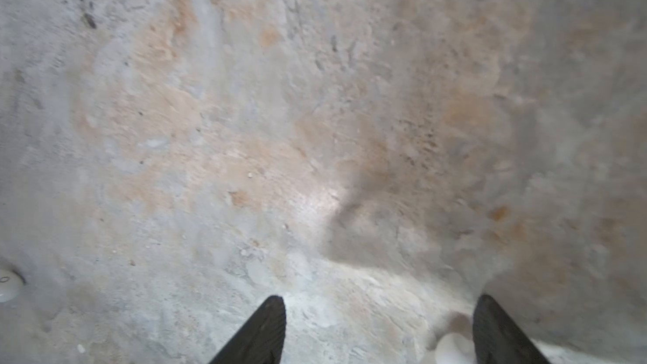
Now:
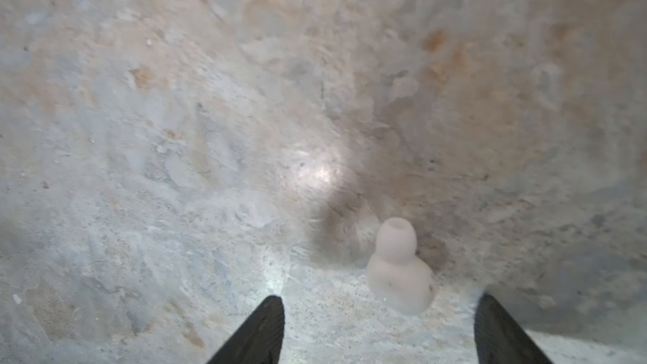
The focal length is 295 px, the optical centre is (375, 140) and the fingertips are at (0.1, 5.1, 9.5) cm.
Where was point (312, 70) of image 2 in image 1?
[389, 217]
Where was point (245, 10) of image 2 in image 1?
[338, 167]
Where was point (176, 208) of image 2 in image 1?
[249, 299]
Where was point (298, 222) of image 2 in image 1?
[361, 328]
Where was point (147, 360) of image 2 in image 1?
out of view
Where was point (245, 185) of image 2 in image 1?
[317, 292]
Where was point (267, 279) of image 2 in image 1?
out of view
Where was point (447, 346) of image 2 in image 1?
out of view
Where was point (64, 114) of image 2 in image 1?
[163, 213]
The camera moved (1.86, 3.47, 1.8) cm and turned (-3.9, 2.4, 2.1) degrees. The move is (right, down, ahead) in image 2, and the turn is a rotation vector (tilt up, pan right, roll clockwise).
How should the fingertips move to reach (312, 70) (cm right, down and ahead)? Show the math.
Match in image 1: (389, 217)
Lens distortion: small, but non-square pixels can throw off triangulation
Estimated depth ≈ 8.1 cm
Right of the camera = (x - centre x) · depth / focal length = (312 - 375) · 8.1 / 295 = -1.7 cm
Down from the camera = (y - centre y) · depth / focal length = (70 - 140) · 8.1 / 295 = -1.9 cm
From the fingertips = (right, down, depth) - fingertips = (-1.7, -1.9, 8.1) - (0.1, 5.1, 9.5) = (-1.8, -7.0, -1.4) cm
Between the fingers? no
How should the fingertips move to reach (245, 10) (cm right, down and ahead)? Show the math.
Match in image 1: (338, 167)
Lens distortion: small
Without the rotation = (338, 167) rotated by (3.9, -2.4, -2.1) degrees = (326, 149)
Shift in y = 149 - 10 = 139 px
Pixels from centre = 149 - 140 = 9 px
Depth = (focal length · move down - pixels from centre · move ahead) / shift = (295 · 3.47 - 9 · 1.8) / 139 = (1023.65 - 16.2) / 139 = 1007.45 / 139 = 7.2 cm
Right of the camera ≈ -3.2 cm
Down from the camera ≈ -3.0 cm
From the fingertips = (right, down, depth) - fingertips = (-3.2, -3.0, 7.2) - (0.1, 5.1, 9.5) = (-3.3, -8.1, -2.3) cm
Between the fingers? no
